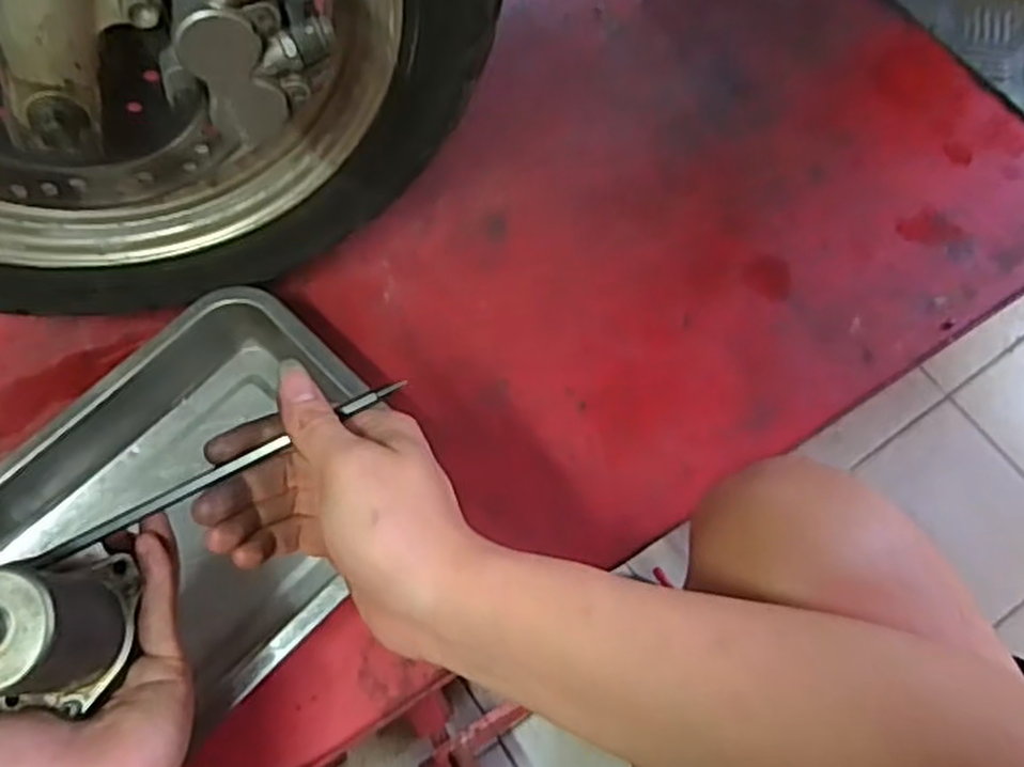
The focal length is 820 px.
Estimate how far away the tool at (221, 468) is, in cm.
36.8
